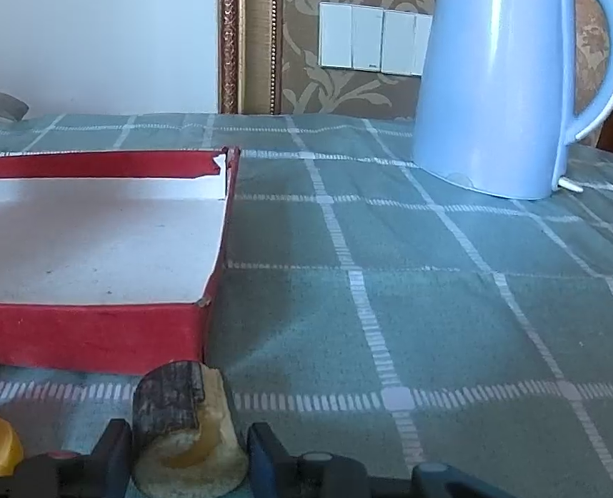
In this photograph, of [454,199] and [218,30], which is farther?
[218,30]

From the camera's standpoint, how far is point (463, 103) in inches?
17.62

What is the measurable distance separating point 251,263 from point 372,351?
93mm

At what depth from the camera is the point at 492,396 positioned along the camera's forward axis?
21.2cm

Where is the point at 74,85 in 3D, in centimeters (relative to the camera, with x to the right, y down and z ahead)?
(-33.8, -25.7, 72.8)

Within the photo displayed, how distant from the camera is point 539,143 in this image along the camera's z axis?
1.445 ft

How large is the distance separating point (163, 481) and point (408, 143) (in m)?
0.498

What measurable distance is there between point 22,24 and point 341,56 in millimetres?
470

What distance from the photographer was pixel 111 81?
0.738m

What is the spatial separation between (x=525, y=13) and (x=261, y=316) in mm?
356

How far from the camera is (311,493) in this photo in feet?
0.296

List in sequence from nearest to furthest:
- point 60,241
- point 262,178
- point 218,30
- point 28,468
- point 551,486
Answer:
point 28,468 < point 551,486 < point 60,241 < point 262,178 < point 218,30

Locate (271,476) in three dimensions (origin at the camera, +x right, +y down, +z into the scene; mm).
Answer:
(-6, 44, 97)

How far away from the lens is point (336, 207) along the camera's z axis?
38.0 centimetres

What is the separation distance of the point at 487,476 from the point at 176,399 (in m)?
0.116

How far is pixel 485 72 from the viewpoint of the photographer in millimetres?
432

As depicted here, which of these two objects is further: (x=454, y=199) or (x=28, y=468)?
(x=454, y=199)

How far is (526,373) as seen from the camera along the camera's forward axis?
9.00 inches

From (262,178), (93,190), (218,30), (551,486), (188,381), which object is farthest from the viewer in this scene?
(218,30)

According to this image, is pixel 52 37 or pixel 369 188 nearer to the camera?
pixel 369 188

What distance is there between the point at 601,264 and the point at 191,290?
0.955ft

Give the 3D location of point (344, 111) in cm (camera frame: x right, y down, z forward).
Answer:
(5.7, -19.1, 72.8)

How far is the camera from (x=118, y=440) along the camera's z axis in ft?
0.359
